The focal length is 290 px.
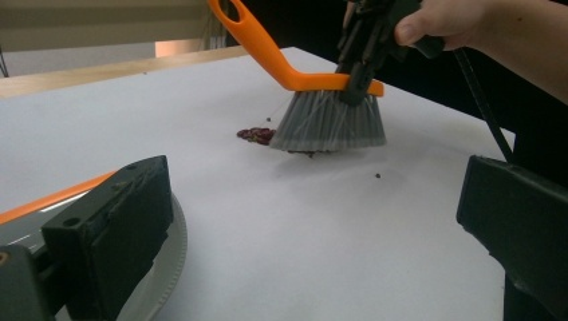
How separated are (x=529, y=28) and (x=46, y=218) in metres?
0.47

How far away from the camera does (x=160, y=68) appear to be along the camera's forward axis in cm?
49.2

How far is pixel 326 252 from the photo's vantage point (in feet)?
0.76

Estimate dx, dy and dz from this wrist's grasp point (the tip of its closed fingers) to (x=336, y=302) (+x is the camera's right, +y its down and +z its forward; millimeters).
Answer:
(26, 95, 85)

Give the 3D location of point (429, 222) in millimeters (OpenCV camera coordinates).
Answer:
(141, 60, 281)

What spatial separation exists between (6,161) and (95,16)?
1384 millimetres

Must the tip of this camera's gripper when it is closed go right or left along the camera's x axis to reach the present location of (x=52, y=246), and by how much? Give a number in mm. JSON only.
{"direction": "left", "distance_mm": 53}

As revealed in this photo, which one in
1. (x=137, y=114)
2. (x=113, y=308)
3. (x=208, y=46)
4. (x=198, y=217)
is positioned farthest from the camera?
(x=208, y=46)

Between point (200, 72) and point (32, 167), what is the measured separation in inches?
11.46

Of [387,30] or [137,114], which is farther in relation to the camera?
[137,114]

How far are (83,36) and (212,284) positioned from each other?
155.5 centimetres

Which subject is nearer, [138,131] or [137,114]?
[138,131]

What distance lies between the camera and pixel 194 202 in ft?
0.81

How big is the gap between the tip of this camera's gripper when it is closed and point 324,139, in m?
0.19

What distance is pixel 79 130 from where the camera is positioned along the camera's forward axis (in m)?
0.30

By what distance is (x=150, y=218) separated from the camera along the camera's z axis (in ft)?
0.24

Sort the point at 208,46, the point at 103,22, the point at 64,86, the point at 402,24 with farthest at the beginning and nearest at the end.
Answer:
the point at 208,46, the point at 103,22, the point at 64,86, the point at 402,24

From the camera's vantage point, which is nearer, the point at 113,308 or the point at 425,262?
the point at 113,308

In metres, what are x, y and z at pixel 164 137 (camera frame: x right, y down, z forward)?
(-0.131, -0.026, 0.316)

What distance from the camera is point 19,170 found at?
0.786 feet

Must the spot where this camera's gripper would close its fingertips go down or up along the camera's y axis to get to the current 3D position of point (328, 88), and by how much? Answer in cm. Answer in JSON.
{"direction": "up", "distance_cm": 7.2}

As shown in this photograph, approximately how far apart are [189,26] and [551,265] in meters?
1.87

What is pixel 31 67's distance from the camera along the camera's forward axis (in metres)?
1.24

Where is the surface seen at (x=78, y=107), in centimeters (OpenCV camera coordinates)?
(-23.7, -6.1, 33.2)

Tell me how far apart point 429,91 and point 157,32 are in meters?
1.38

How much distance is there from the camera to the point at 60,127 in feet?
0.97

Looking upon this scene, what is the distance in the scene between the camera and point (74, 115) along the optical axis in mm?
317
